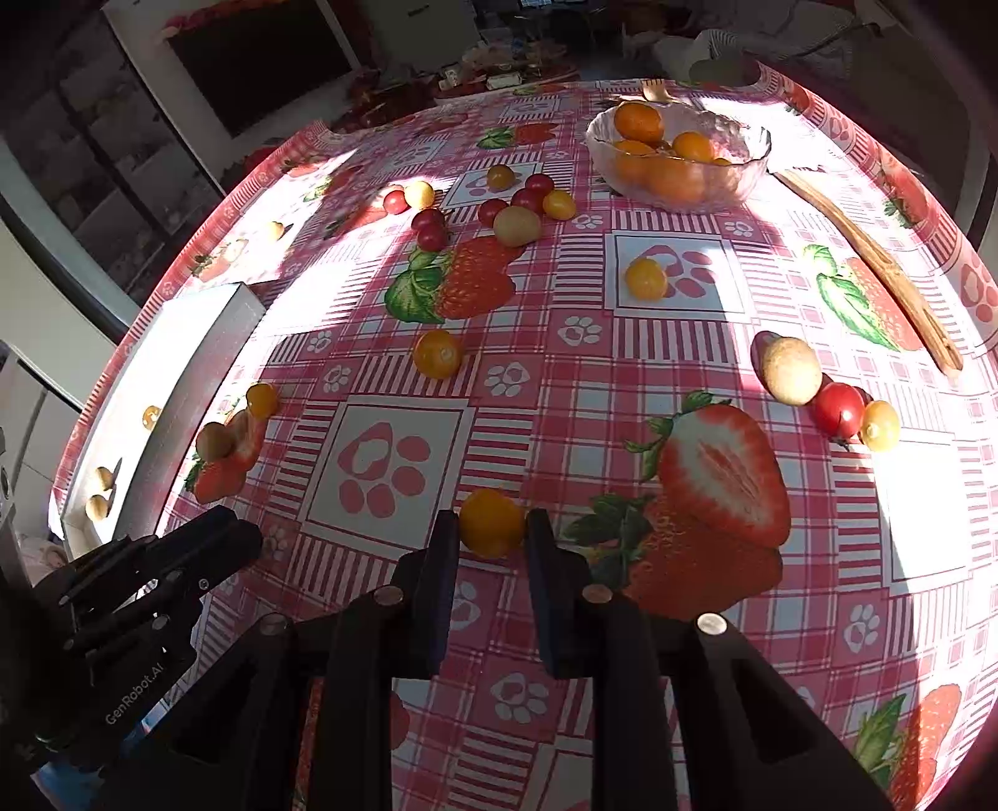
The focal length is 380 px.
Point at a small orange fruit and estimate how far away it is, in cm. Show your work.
Position in the image: (490, 519)
Opposite edges: (491, 489), (491, 558)
Size in pixels = 558 - 489 = 69 px
Actual size ≈ 2.2 cm
Depth = focal length * actual size / size in pixels = 380 * 2.2 / 69 = 12.1 cm
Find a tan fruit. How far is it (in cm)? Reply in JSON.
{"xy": [791, 370], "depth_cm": 10.7}
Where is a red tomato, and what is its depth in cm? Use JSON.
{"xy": [486, 212], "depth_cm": 21.3}
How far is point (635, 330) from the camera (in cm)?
15.8
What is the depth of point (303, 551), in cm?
15.0
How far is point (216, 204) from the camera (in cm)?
145.1
